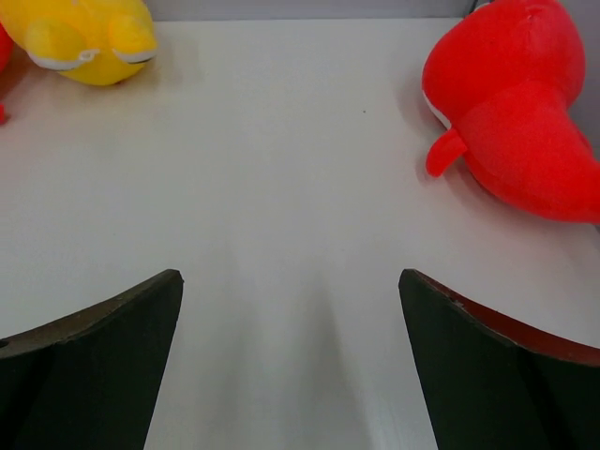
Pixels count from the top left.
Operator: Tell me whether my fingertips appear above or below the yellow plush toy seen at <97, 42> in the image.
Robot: below
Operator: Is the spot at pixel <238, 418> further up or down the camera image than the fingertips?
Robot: down
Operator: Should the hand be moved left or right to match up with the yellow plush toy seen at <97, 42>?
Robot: left
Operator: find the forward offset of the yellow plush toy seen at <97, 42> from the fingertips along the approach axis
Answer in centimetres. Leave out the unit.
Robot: 22.3
